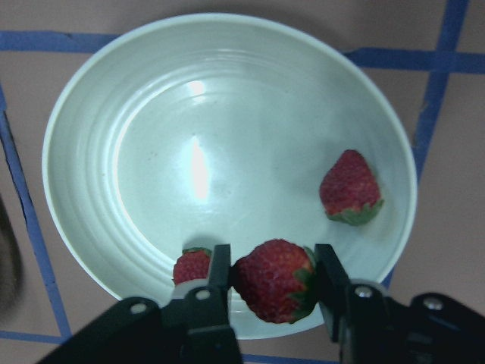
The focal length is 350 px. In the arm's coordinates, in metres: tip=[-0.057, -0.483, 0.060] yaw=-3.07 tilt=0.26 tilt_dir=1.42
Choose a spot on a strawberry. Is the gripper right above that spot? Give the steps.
Strawberry: pixel (351, 199)
Where the gripper would land: (274, 266)
Gap right in the image ≈ 0.037 m
Gap up in the image ≈ 0.018 m
Image right, in the arm's axes = (cos(yaw), sin(yaw)) = (cos(-3.07), sin(-3.07)) = (-0.997, -0.072)
Image up, in the arm's axes = (-sin(yaw), cos(yaw)) = (0.072, -0.997)
Move = gap right × image right + gap up × image up = 0.037 × (-0.997, -0.072) + 0.018 × (0.072, -0.997) = (-0.036, -0.021) m
New position = tip + move = (-0.057, -0.483) + (-0.036, -0.021) = (-0.093, -0.504) m
Length of the move = √((-0.036)² + (-0.021)²) = 0.042 m
Lined up (within 0.02 m)? 0.042 ≥ 0.02, so no
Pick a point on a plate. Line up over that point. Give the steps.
Plate: pixel (198, 133)
Where the gripper would land: (274, 266)
Gap right in the image ≈ -0.042 m
Gap up in the image ≈ 0.043 m
Image right, in the arm's axes = (cos(yaw), sin(yaw)) = (cos(-3.07), sin(-3.07)) = (-0.997, -0.072)
Image up, in the arm's axes = (-sin(yaw), cos(yaw)) = (0.072, -0.997)
Move = gap right × image right + gap up × image up = -0.042 × (-0.997, -0.072) + 0.043 × (0.072, -0.997) = (0.045, -0.040) m
New position = tip + move = (-0.057, -0.483) + (0.045, -0.040) = (-0.012, -0.523) m
Length of the move = √(0.045² + (-0.040)²) = 0.060 m
Already lined up (within 0.02 m)? 0.060 ≥ 0.02, so no
